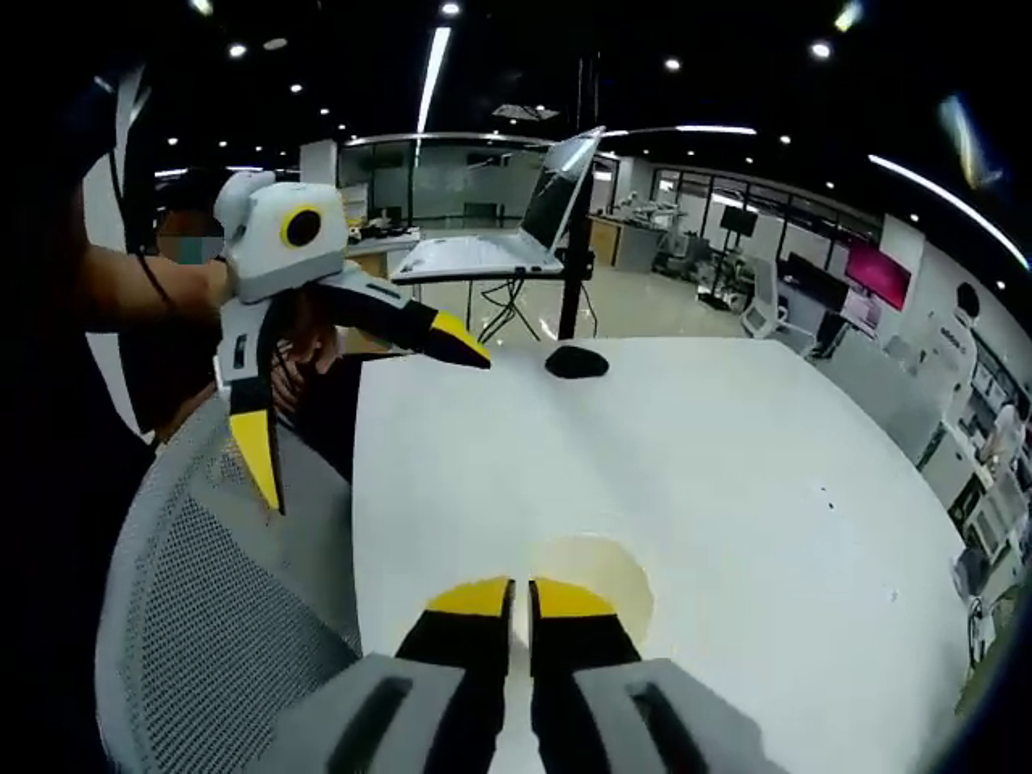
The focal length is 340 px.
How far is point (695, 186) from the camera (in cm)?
427.9
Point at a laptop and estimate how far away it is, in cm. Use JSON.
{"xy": [553, 205], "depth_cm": 48.9}
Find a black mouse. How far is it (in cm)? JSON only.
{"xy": [576, 362], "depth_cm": 53.5}
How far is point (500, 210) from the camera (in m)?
5.567
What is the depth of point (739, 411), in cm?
50.3
